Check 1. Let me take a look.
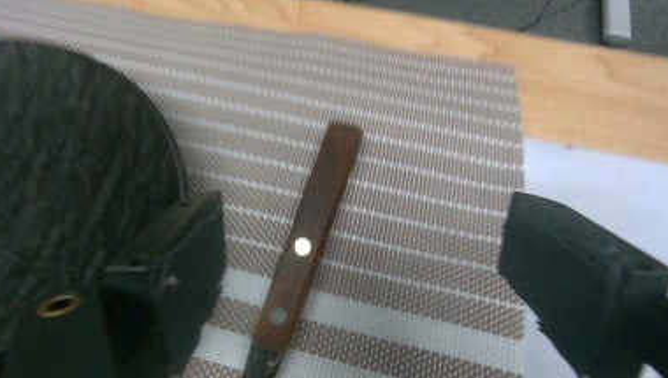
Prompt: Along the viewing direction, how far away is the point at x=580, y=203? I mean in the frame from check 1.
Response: About 16.8 centimeters.

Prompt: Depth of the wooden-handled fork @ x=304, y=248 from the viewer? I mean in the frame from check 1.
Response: About 14.5 centimeters.

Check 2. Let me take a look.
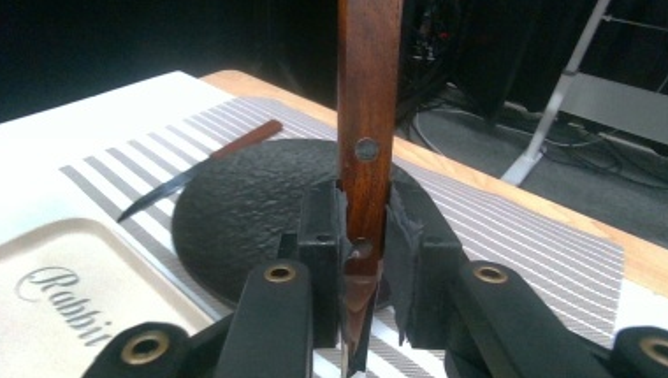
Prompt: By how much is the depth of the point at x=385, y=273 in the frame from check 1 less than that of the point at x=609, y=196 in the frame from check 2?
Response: 133.6 centimeters.

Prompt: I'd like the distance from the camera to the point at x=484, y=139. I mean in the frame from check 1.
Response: About 18.3 centimeters.

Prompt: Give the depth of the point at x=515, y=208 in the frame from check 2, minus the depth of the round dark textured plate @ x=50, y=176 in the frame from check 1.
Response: 23.0 centimeters.

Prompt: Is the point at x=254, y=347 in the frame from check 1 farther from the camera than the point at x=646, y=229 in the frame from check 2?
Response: No.

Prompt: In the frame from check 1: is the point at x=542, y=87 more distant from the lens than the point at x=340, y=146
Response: Yes.

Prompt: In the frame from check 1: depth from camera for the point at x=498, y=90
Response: About 20.4 centimeters.

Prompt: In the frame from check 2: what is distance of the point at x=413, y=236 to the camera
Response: About 7.4 centimeters.

